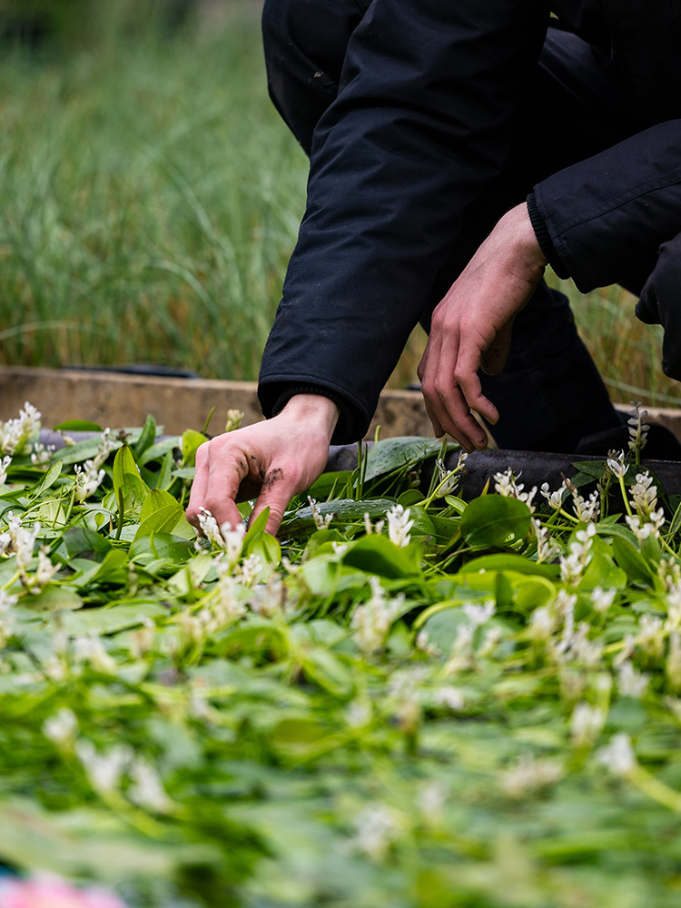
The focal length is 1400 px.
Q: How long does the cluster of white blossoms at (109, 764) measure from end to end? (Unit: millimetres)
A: 77 millimeters
